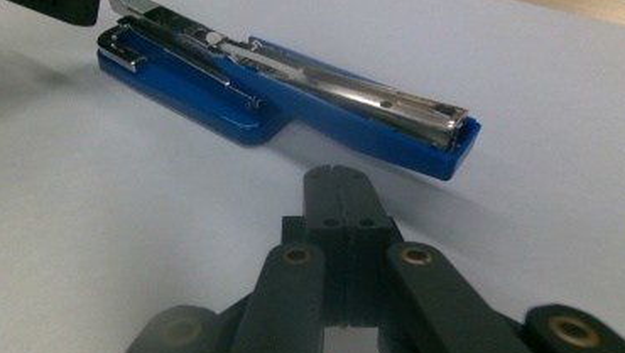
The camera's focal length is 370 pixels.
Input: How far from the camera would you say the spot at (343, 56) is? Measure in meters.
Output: 0.221 meters
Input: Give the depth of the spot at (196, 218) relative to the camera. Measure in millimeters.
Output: 146 millimeters
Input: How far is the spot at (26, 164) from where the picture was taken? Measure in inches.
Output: 6.5 inches
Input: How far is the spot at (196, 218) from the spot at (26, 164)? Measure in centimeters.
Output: 9.3 centimeters
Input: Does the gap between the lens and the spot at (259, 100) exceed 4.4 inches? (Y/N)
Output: Y
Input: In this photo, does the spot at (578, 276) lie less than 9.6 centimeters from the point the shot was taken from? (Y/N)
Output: N
